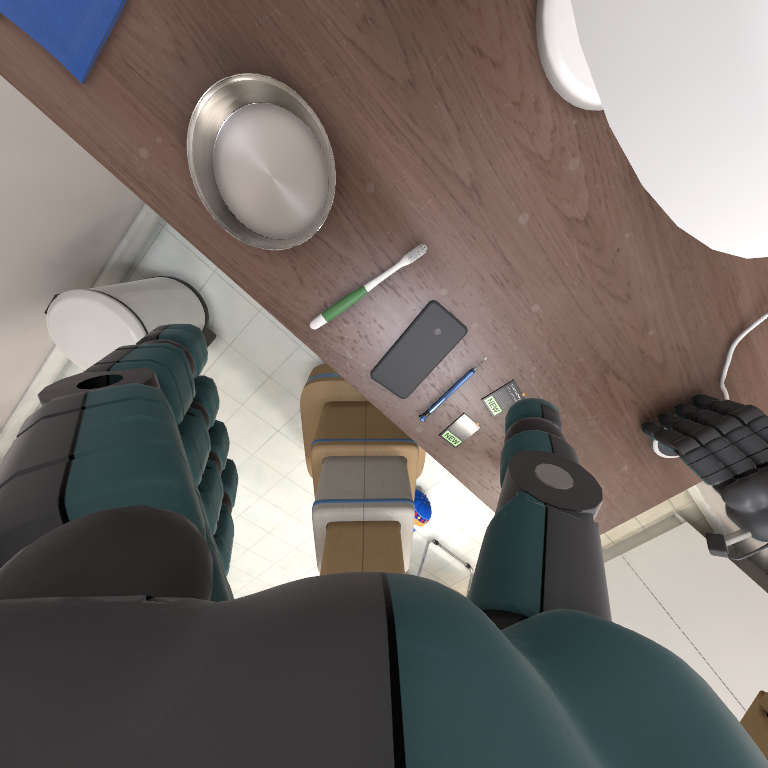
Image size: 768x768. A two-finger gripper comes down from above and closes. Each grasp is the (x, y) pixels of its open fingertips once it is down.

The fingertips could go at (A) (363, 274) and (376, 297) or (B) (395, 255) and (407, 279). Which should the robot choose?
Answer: A

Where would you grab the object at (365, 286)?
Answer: [[358, 276], [373, 298]]

